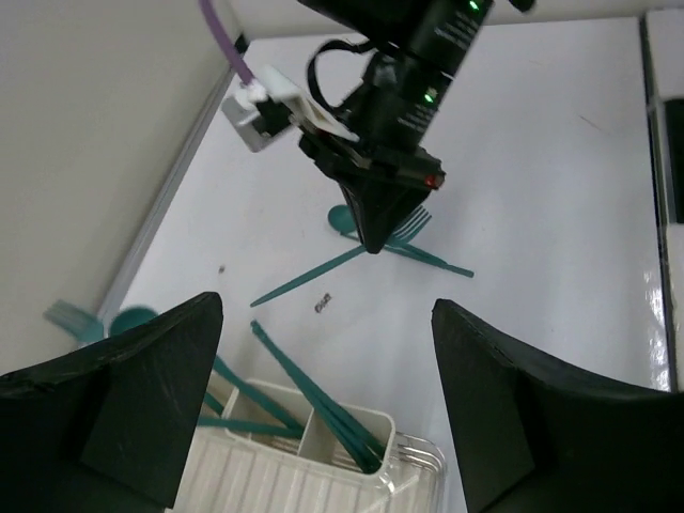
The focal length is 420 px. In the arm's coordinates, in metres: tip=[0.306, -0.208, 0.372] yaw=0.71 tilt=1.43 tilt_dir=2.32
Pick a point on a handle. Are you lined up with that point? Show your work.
Handle: at (291, 288)
Going straight down, the gripper lands at: (430, 442)
Offset right in the picture ≈ -0.167 m
Offset up in the picture ≈ 0.199 m
Picture right, in the arm's axes = (cos(yaw), sin(yaw)) = (cos(0.71), sin(0.71)) = (0.758, 0.652)
Picture up, in the arm's axes = (-sin(yaw), cos(yaw)) = (-0.652, 0.758)
Move = offset right × picture right + offset up × picture up = -0.167 × (0.758, 0.652) + 0.199 × (-0.652, 0.758) = (-0.256, 0.042) m
New position = tip + move = (0.306, -0.208) + (-0.256, 0.042) = (0.050, -0.166) m
Length of the move = √((-0.256)² + 0.042²) = 0.259 m
Lined up (within 0.02 m)? 0.259 ≥ 0.02, so no
